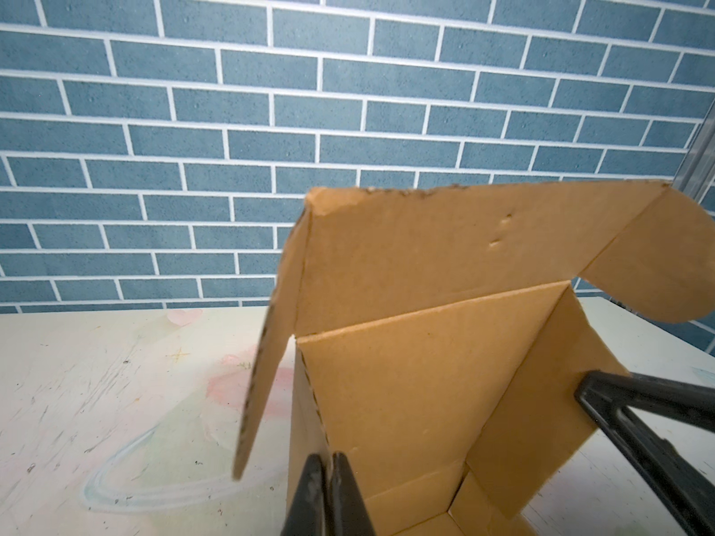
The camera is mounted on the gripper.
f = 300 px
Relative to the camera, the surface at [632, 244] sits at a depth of 14.4cm.
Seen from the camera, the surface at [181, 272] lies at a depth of 46.2cm.
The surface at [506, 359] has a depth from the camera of 16.8cm.
